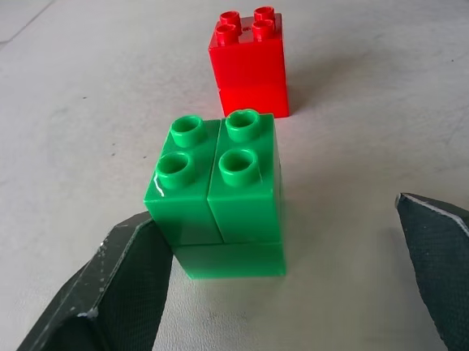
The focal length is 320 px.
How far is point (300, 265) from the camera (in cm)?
9.9
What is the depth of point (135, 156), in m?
0.148
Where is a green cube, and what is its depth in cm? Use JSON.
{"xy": [223, 195], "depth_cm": 7.4}
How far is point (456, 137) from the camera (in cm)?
12.7
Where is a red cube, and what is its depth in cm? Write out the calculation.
Location: (250, 61)
Opposite edges: (213, 67), (284, 61)
Size in pixels = sqrt((284 - 213)^2 + (67 - 61)^2) = 71 px
True size ≈ 2.9 cm
Depth = focal length * true size / size in pixels = 320 * 2.9 / 71 = 13.1 cm
